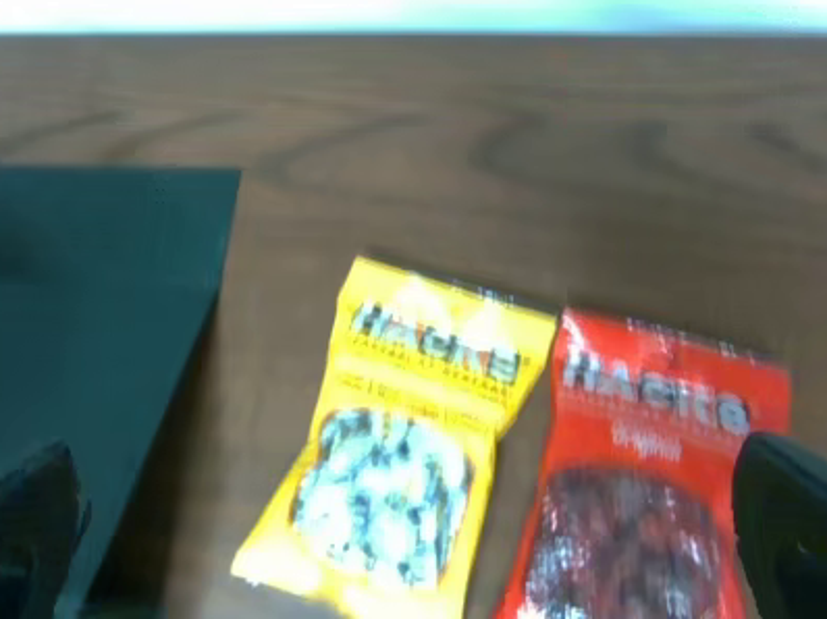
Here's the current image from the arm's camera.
> Would shifting the yellow packet at [362, 543] a little to the right in the picture bring it closer to the red packet at [661, 393] there?
yes
> To tow the red packet at [661, 393] further from the centre of the photo, which side of it should the rope be tied to, left or right?
right
